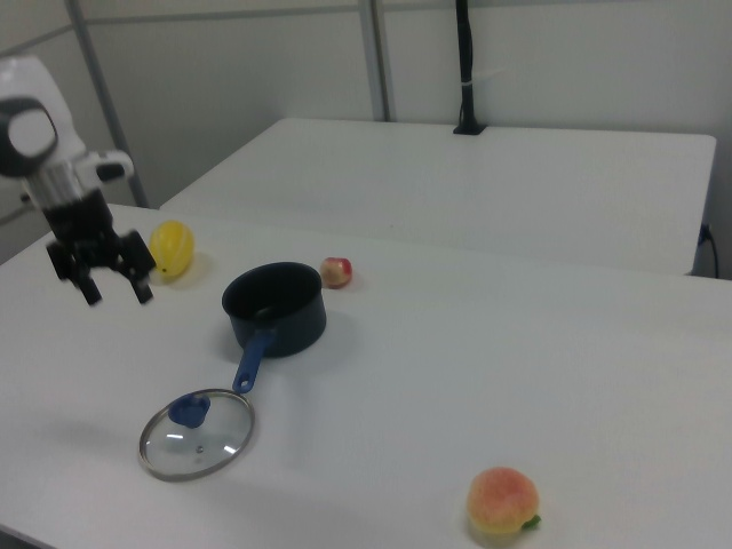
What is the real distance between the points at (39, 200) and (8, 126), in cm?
13.6
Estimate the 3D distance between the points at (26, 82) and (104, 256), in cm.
23.1
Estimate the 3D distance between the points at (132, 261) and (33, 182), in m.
0.15
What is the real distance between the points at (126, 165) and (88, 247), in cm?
12.5
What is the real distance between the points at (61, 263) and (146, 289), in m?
0.13
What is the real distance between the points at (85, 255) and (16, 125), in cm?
22.3
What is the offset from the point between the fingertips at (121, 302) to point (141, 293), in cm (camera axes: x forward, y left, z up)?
-3.4, -3.8, 1.4
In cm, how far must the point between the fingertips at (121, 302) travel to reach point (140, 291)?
5.4
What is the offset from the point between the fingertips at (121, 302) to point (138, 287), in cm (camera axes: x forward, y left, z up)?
-3.8, -3.6, 2.1
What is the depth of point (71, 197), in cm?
86.5
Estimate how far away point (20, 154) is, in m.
0.75
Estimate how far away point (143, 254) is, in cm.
90.8
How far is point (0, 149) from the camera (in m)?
0.73
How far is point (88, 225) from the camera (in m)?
0.88
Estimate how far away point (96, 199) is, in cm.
88.5
